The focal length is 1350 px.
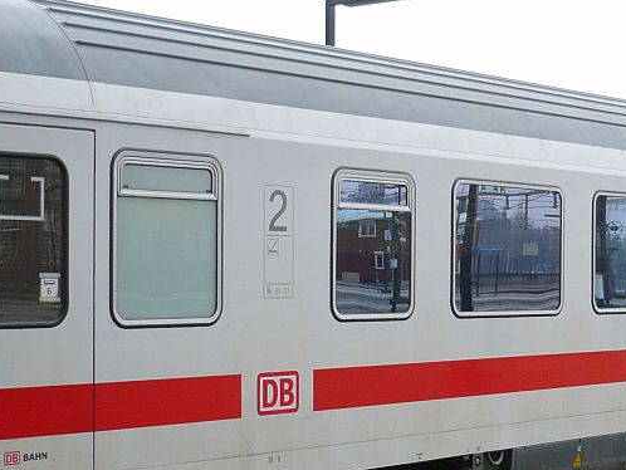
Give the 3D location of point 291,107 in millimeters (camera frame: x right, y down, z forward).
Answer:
(-123, -746, 8005)

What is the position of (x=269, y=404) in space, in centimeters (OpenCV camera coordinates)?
(-24, 97, 775)

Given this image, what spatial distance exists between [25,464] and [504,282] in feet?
12.6

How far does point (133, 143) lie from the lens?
719 cm

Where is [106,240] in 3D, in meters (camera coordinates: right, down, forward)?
(-1.04, 0.03, 7.03)

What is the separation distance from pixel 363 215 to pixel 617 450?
341 centimetres

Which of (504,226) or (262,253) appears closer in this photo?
(262,253)

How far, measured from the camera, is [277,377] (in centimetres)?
779

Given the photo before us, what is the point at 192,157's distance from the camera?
24.4 feet

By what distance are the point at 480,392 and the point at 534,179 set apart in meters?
1.61

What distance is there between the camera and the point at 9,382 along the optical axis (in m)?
6.61

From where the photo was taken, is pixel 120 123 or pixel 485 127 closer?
pixel 120 123

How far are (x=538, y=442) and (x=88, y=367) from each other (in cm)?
390

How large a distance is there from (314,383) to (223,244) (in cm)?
106

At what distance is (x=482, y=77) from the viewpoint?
9900 mm

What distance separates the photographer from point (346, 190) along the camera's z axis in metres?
8.21

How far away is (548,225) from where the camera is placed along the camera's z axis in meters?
9.65

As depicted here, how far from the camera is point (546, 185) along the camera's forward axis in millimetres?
9663

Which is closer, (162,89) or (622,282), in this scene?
(162,89)

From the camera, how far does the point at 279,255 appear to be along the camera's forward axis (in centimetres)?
783

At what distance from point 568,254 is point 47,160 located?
4.37 meters
